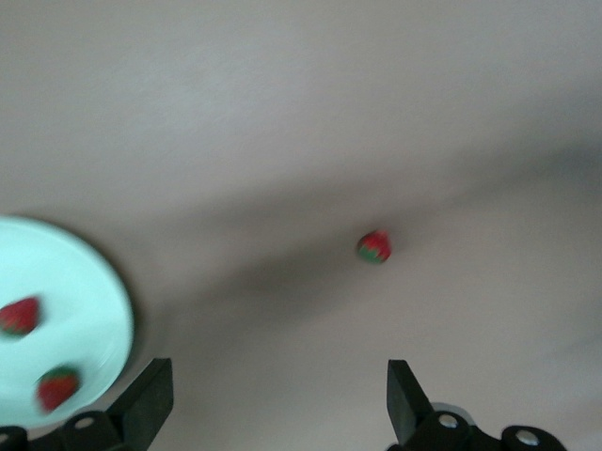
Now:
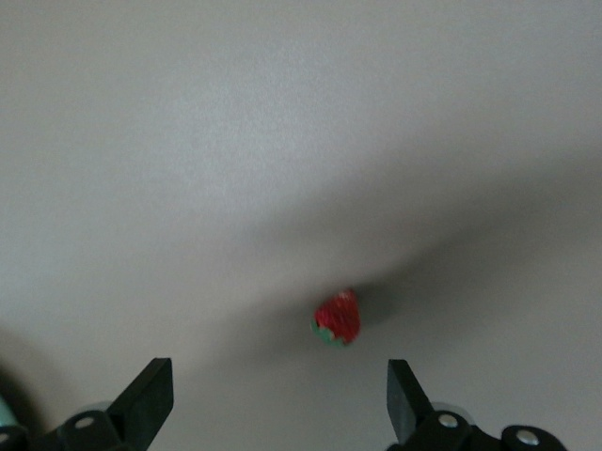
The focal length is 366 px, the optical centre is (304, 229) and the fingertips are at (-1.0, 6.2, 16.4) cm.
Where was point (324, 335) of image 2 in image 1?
[371, 254]
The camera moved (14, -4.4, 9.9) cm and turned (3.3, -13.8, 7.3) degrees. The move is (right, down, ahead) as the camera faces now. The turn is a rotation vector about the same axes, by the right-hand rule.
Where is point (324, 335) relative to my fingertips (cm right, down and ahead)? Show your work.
Same point in image 1: (371, 254)
Lens distortion: small
Without the rotation = (371, 254) rotated by (-3.3, 13.8, -7.3) degrees = (473, 263)
Parallax in x = 473 - 324 = 149 px
Pixels from centre = 473 - 304 = 169 px
Depth = (focal length * move right - pixels from centre * move ahead) / parallax = (366 * 14 - 169 * 9.9) / 149 = (5124 - 1673.1) / 149 = 3450.9 / 149 = 23.2 cm
Right of the camera = (x - centre x) * depth / focal length = (324 - 304) * 23.2 / 366 = 1.3 cm
Down from the camera = (y - centre y) * depth / focal length = (335 - 229) * 23.2 / 366 = 6.7 cm
Offset = (right, down, depth) - fingertips = (1.3, 6.7, 23.2) - (-1.0, 6.2, 16.4) = (2.3, 0.5, 6.8) cm
Between the fingers? no
